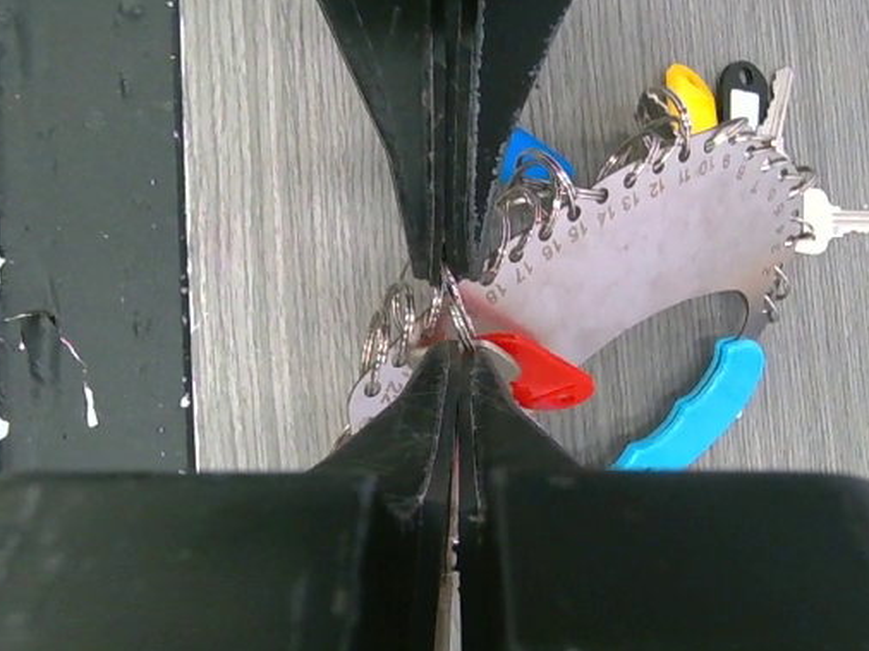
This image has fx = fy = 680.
1. Cutting the photo along a vertical line between the light blue grip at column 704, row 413 and the red-tagged key at column 548, row 383, which half, left or right, would the light blue grip end up in?
Right
2. If you push the light blue grip toward the centre of the photo, on which side of it are you, right or left?
Right
